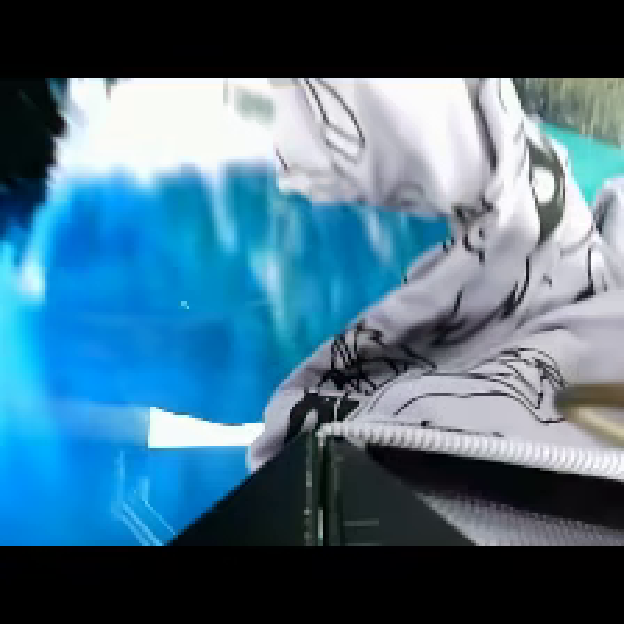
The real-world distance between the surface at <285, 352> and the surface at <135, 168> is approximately 0.11 m.
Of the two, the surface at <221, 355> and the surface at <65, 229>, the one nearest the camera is the surface at <65, 229>.
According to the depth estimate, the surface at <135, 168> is 0.28 m from the camera.
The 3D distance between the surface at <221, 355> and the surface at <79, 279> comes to 0.07 m.
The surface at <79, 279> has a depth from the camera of 0.27 m.
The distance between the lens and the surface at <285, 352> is 0.33 m.
